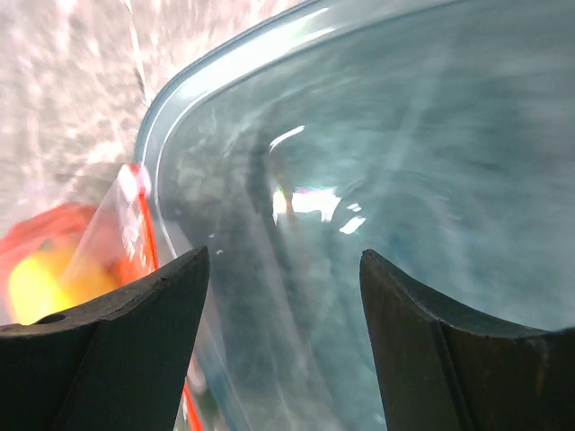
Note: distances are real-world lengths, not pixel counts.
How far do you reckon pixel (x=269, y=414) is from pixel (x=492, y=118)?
0.317 m
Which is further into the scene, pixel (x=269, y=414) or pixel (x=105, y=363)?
Pixel (x=269, y=414)
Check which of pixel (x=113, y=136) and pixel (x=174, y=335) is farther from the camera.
Pixel (x=113, y=136)
